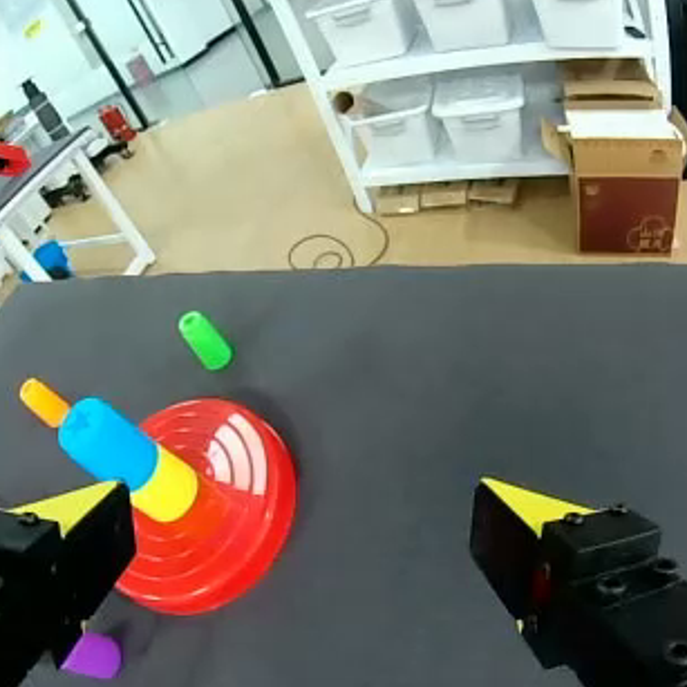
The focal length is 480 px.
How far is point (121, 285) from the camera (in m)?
0.608
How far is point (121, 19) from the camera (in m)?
3.432
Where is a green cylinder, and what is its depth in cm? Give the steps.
Position in the image: (206, 343)
Endpoints: (184, 314), (224, 365)
Size in pixels = √((224 - 184)² + (365 - 314)²) = 65 px
Physical size ≈ 5.8 cm
Distance from the camera = focal length · physical size / size in pixels = 480 · 5.8 / 65 = 42.8 cm
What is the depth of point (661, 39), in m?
0.875
